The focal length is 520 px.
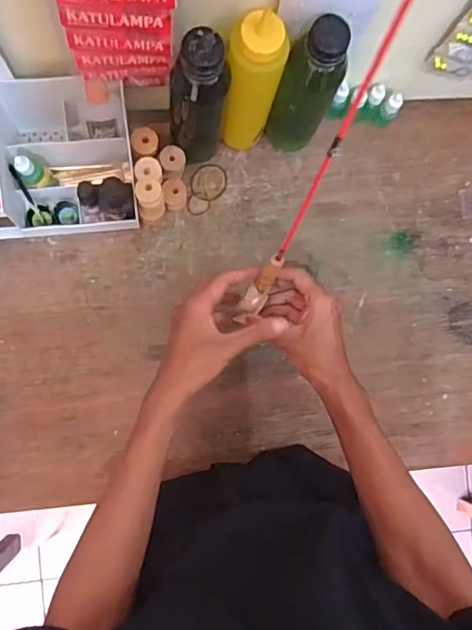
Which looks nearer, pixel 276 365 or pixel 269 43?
pixel 269 43

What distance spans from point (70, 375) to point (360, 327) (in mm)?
385

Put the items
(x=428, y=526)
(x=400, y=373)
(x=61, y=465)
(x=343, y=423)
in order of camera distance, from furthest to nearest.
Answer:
(x=400, y=373) → (x=61, y=465) → (x=343, y=423) → (x=428, y=526)

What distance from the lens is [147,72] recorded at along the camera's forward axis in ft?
1.94

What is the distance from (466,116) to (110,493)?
2.189ft

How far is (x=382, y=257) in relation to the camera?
27.82 inches

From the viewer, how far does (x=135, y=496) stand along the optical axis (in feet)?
1.41

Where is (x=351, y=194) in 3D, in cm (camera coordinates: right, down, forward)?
(15.0, -14.8, 70.7)

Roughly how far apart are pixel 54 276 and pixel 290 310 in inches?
11.78

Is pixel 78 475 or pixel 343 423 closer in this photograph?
pixel 343 423

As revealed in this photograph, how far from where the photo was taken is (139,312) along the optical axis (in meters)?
0.66

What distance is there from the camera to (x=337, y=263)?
0.70 m

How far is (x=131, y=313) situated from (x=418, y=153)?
43.9cm

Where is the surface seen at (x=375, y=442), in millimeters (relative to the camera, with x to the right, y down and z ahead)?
(132, 126, 486)

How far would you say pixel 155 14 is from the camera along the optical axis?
496mm

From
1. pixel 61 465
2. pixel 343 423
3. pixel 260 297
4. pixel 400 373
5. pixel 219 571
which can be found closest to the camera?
pixel 219 571

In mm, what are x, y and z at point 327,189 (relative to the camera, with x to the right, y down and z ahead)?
(119, -154, 705)

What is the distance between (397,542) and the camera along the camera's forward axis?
17.26 inches

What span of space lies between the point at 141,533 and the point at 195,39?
1.497 ft

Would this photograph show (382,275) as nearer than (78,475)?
No

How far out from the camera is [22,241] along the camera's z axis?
25.77 inches

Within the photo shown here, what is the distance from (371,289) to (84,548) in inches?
18.92

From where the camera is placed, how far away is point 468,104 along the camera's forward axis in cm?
74.0
